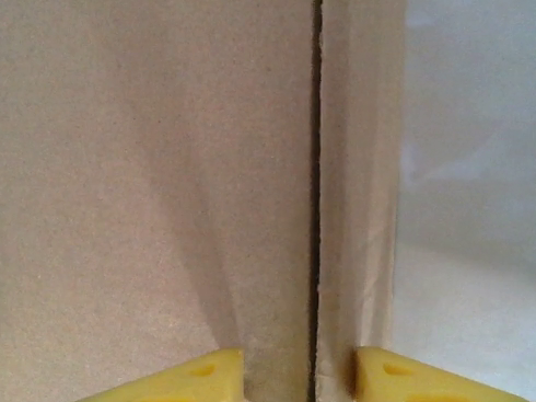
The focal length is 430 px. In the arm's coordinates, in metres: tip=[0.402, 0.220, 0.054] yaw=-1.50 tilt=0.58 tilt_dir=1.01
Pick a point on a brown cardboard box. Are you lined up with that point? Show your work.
Brown cardboard box: pixel (172, 162)
Going straight down, the gripper lands at: (304, 365)
Offset right in the image: about -0.033 m
Offset up in the image: about 0.044 m
Image right, in the arm's axes = (cos(yaw), sin(yaw)) = (cos(-1.50), sin(-1.50)) = (0.071, -0.997)
Image up, in the arm's axes = (-sin(yaw), cos(yaw)) = (0.997, 0.071)
Move = offset right * image right + offset up * image up = -0.033 * (0.071, -0.997) + 0.044 * (0.997, 0.071) = (0.042, 0.036) m
New position = tip + move = (0.402, 0.220) + (0.042, 0.036) = (0.444, 0.256) m
Length of the move = sqrt(0.042^2 + 0.036^2) = 0.055 m
Lined up (within 0.02 m)? 0.055 >= 0.02, so no
